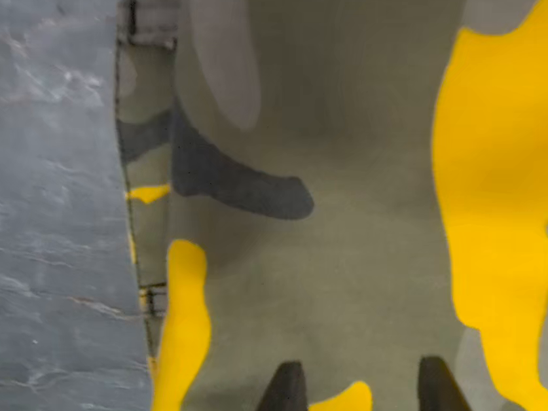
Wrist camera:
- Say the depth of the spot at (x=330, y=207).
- About 132 mm from the camera.
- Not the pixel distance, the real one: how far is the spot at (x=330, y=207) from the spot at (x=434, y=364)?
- Best guess: 54 mm.
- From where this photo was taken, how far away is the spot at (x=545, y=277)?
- Depth: 129 mm.
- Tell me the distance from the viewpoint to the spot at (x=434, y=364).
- About 89 mm.
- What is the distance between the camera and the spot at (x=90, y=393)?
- Close to 222 mm.
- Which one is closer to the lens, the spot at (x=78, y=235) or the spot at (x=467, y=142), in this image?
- The spot at (x=467, y=142) is the nearer one.
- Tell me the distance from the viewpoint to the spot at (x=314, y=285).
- 140 mm.
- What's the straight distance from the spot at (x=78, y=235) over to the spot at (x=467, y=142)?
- Just about 141 mm.
